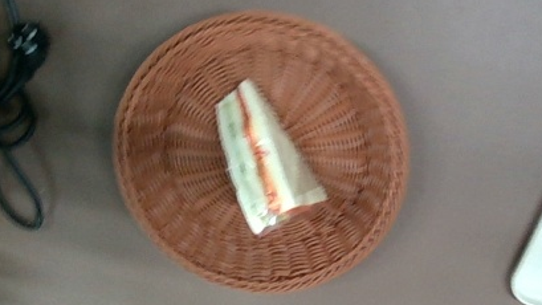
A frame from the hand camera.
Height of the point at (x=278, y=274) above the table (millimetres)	46
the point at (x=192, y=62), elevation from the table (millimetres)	27
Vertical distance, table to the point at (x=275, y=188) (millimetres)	115
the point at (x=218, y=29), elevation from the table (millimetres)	57
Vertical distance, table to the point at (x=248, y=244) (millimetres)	17
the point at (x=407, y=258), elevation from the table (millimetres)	0
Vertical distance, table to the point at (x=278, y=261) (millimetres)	33
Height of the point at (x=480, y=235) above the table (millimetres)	0
